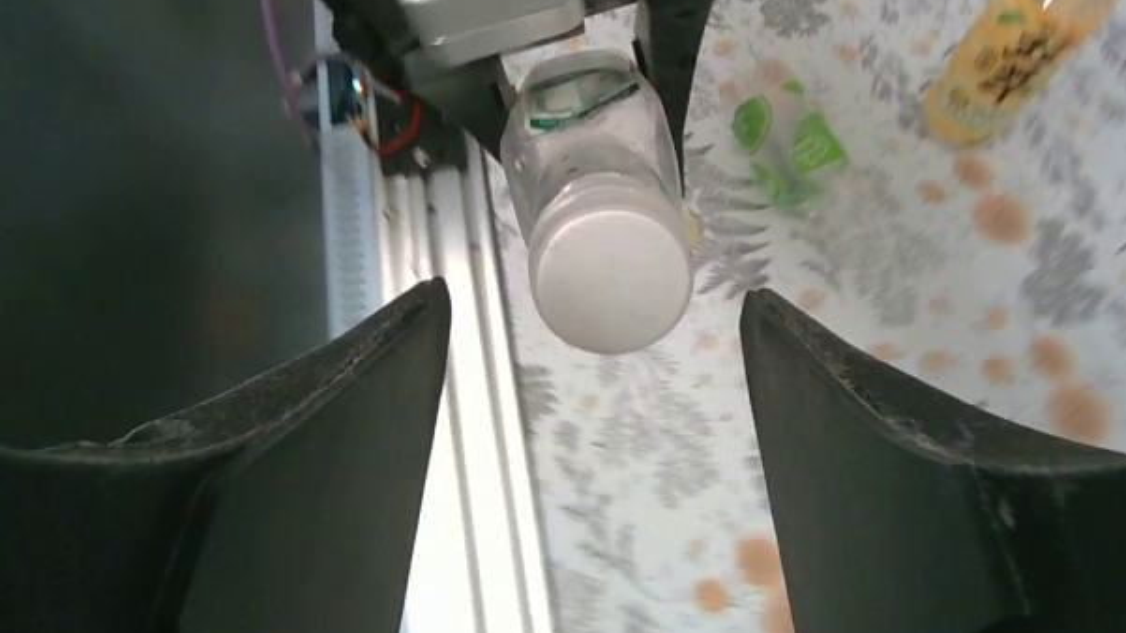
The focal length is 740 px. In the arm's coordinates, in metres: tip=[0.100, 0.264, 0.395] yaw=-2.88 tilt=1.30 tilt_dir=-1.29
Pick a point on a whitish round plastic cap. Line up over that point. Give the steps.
Whitish round plastic cap: pixel (609, 255)
Going straight down, the gripper lands at: (601, 338)
Gap right in the picture ≈ 0.002 m
Gap up in the picture ≈ 0.017 m
Picture right, in the arm's axes = (cos(yaw), sin(yaw)) = (cos(-2.88), sin(-2.88)) = (-0.966, -0.259)
Picture up, in the arm's axes = (-sin(yaw), cos(yaw)) = (0.259, -0.966)
Move = gap right · picture right + gap up · picture up = 0.002 · (-0.966, -0.259) + 0.017 · (0.259, -0.966) = (0.002, -0.017) m
Goal = tip + move = (0.100, 0.264) + (0.002, -0.017) = (0.102, 0.247) m
Distance to move = √(0.002² + (-0.017)²) = 0.017 m
Already lined up (within 0.02 m)? 0.017 < 0.02, so yes
